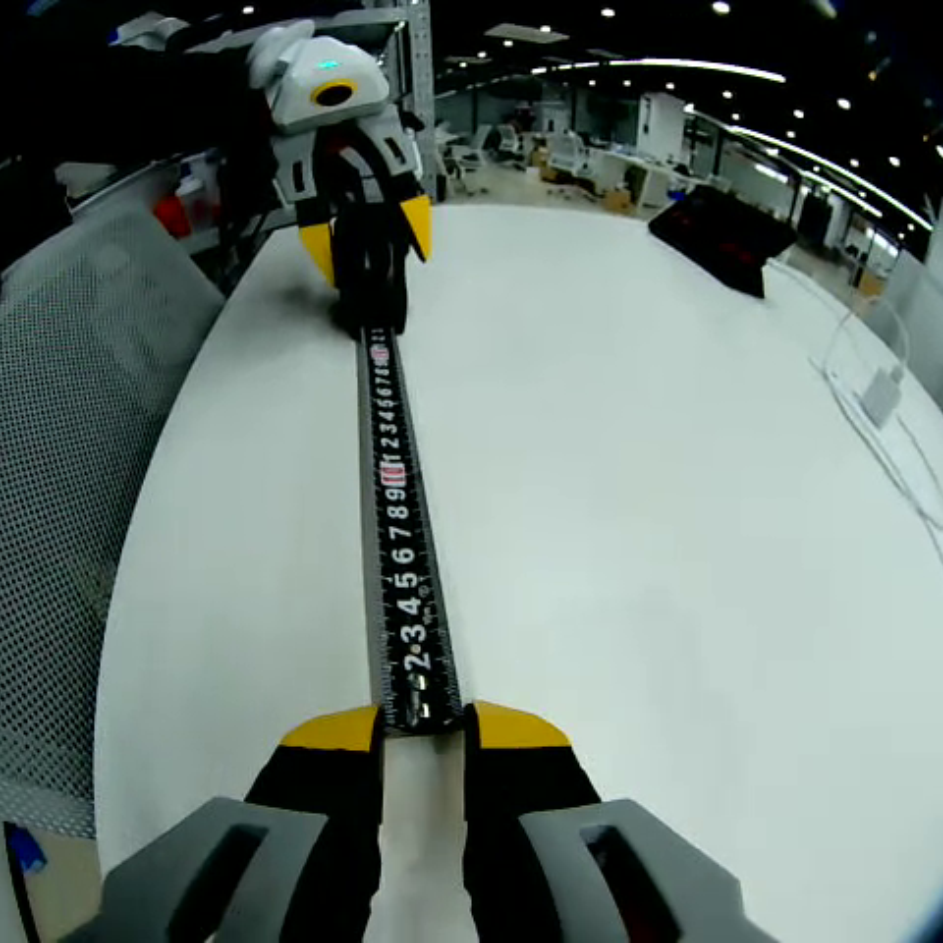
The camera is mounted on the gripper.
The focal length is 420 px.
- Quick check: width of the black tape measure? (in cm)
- 2.4 centimetres.
